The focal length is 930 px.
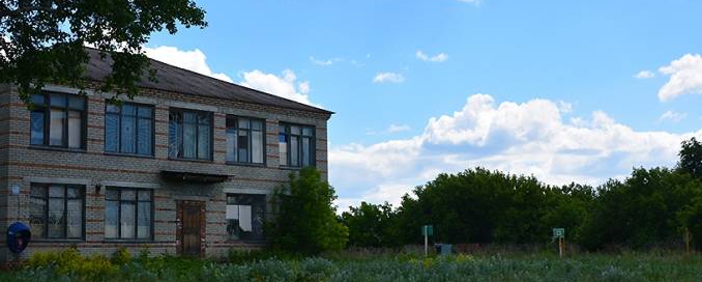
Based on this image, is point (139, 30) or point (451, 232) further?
point (451, 232)

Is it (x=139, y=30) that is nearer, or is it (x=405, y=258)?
(x=139, y=30)

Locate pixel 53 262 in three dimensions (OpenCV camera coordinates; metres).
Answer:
(-9.09, 3.71, 28.32)

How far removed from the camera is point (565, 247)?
151 ft

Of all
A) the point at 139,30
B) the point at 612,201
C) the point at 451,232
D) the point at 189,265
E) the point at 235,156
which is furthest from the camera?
the point at 451,232

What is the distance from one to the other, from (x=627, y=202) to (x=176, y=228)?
30.6m

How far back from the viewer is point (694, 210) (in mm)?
46607

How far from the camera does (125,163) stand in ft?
108

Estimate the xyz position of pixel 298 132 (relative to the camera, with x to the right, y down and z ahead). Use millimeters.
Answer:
(-2211, -370, 39290)

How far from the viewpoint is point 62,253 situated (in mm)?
29760

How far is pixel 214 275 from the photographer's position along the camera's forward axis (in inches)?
709

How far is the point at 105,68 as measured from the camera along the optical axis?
34071mm

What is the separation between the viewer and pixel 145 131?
3398 centimetres

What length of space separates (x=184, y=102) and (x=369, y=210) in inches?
1552

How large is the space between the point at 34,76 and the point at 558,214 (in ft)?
171

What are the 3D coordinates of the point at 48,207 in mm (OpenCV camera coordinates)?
(-10096, 2228, 30949)

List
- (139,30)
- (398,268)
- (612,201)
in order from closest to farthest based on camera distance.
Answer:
(139,30) → (398,268) → (612,201)

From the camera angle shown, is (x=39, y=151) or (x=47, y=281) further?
(x=39, y=151)

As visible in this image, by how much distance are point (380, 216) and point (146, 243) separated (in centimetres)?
4119

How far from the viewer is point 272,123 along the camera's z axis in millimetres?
38045

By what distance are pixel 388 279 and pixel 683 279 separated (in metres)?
6.82

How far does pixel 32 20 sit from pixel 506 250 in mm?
32634

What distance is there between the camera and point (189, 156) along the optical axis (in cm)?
3547
